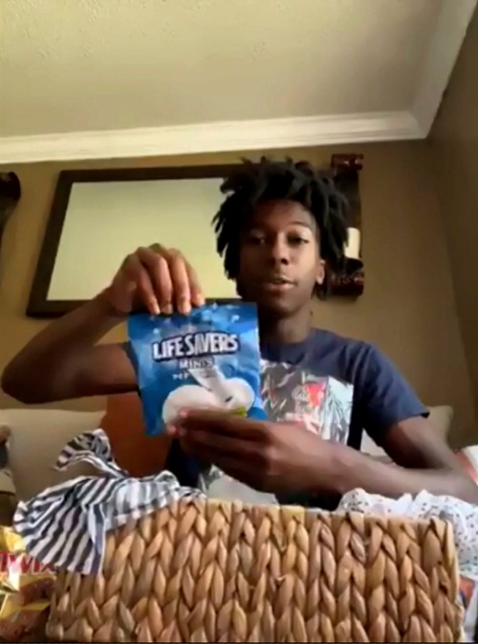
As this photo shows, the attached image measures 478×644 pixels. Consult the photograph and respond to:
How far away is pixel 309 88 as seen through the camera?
1762mm

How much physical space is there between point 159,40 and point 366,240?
2.09ft

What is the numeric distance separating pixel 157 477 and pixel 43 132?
145 cm

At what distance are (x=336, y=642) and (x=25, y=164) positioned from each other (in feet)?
5.54

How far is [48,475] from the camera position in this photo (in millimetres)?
1315

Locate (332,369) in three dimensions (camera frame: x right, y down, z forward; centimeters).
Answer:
(13, 7, 108)

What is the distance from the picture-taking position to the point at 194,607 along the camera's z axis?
610 millimetres

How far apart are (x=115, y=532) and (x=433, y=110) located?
143 cm

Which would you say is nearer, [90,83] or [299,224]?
[299,224]

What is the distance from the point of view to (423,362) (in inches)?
64.1

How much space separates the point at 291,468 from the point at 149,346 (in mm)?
189

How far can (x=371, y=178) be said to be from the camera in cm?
183

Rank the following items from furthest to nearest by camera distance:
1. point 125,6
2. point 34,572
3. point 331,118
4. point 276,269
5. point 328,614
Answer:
1. point 331,118
2. point 125,6
3. point 276,269
4. point 34,572
5. point 328,614

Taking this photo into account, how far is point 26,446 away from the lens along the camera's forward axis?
54.3 inches

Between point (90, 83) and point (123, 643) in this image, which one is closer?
point (123, 643)

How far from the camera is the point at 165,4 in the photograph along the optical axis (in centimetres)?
151

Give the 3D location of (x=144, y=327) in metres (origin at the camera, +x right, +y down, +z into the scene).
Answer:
(-0.10, 0.01, 0.78)

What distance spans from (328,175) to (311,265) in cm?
26

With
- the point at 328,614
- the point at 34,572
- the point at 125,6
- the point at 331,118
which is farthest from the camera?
the point at 331,118

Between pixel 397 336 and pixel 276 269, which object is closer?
pixel 276 269

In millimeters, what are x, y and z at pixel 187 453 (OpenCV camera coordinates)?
(-57, 145, 840)

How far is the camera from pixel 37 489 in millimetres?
1301

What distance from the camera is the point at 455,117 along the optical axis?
1628mm
